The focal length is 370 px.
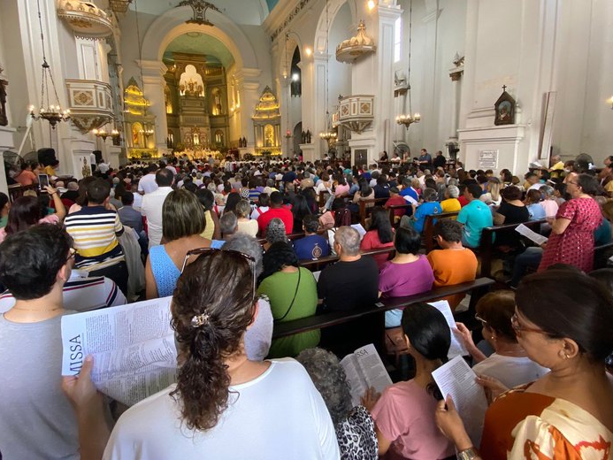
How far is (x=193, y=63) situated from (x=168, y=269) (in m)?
29.5

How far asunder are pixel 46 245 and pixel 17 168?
725 cm

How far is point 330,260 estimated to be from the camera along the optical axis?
3.21 meters

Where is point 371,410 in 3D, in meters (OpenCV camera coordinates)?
(0.25, 0.71, 1.46)

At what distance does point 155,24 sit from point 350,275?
22.8m

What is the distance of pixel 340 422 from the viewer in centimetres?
121

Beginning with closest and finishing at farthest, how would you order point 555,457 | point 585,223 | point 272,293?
point 555,457 < point 272,293 < point 585,223

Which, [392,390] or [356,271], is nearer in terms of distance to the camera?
[392,390]

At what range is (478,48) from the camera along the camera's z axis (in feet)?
31.4

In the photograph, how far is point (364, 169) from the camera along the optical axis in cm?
1333

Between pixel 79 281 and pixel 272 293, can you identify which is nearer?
pixel 79 281

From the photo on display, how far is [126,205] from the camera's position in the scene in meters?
4.47

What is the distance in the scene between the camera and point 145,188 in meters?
5.75

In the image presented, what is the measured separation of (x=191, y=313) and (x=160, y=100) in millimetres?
23607

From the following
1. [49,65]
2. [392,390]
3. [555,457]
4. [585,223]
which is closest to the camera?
[555,457]

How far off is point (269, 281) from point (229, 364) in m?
1.33

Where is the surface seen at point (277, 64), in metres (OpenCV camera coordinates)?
(-1.82, -10.19, 22.64)

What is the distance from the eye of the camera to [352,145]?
14195 millimetres

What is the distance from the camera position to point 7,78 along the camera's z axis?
9.31 m

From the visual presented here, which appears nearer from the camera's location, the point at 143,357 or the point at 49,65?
the point at 143,357

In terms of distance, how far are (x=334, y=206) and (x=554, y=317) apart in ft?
17.5

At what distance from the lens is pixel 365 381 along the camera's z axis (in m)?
1.79

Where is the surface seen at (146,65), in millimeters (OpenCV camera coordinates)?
(-8990, -9197, 20316)
